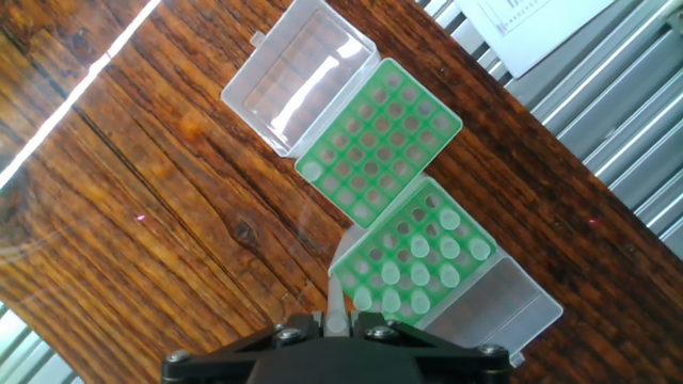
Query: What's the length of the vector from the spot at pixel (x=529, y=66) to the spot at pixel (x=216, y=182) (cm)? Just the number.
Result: 36.9
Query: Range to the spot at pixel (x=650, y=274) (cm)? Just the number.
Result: 52.9
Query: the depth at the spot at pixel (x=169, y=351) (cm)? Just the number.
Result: 59.3
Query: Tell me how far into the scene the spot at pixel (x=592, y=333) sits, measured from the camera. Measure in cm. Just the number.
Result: 54.3
